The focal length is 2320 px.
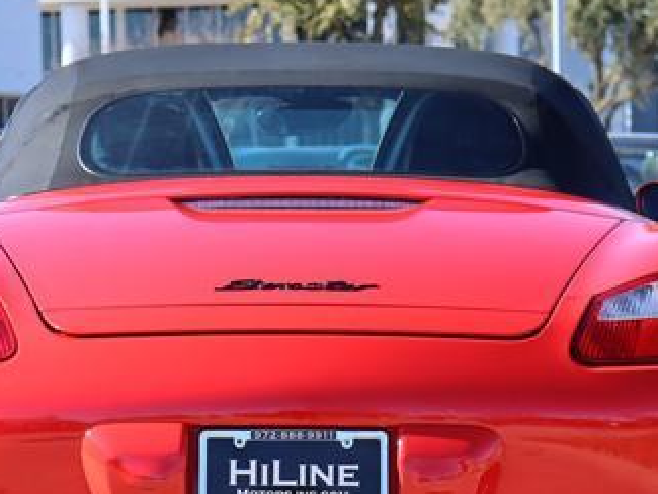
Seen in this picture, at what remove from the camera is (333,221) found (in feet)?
15.5

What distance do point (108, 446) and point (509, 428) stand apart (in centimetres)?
75

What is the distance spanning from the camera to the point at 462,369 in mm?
4345

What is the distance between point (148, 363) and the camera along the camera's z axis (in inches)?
171

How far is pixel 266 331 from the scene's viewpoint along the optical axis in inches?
173

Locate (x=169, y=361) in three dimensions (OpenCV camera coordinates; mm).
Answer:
(-299, 214, 4333)

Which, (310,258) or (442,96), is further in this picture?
(442,96)

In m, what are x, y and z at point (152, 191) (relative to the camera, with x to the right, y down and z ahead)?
(-0.39, -0.12, 5.09)

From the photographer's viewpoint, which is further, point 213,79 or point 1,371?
point 213,79

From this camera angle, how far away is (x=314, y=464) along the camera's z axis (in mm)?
4314

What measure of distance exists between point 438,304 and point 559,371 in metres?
0.26

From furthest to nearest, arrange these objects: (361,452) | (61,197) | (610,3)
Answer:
(610,3) → (61,197) → (361,452)

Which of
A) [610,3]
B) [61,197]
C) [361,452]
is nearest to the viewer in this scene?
[361,452]

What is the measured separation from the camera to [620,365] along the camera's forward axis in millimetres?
4441

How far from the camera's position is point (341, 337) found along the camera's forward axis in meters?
4.38

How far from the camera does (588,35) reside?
6998 cm

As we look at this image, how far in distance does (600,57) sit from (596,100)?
137cm

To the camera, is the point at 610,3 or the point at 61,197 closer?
the point at 61,197

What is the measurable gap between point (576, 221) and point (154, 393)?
3.46 feet

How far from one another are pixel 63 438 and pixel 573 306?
1005mm

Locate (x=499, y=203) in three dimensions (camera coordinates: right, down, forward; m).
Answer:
(0.37, -0.09, 5.00)

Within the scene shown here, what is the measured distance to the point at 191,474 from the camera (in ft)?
14.1

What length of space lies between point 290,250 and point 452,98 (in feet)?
3.98
